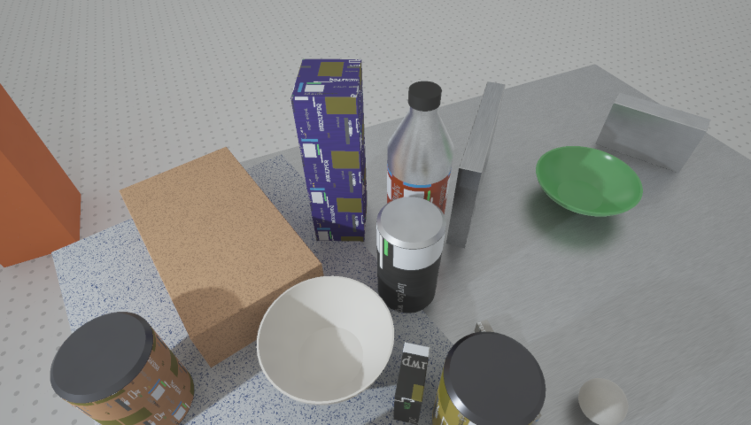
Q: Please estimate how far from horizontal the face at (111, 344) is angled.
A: 0°
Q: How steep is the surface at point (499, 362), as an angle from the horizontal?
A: 0°
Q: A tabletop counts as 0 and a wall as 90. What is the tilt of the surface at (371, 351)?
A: 52°
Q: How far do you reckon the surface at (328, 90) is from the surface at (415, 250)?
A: 17cm
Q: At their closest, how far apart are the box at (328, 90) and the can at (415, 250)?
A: 5cm
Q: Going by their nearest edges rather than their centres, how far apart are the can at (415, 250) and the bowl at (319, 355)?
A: 2cm
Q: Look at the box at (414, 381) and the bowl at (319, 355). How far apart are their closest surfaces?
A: 1cm
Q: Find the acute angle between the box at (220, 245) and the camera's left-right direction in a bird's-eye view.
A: 53°
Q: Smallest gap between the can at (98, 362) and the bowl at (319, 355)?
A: 7cm
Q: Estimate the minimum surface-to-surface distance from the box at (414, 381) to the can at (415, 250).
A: 6cm
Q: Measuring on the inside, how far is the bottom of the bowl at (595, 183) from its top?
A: 3cm
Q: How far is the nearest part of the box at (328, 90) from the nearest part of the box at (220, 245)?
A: 3cm
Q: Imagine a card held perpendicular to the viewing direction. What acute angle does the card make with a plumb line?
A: 47°
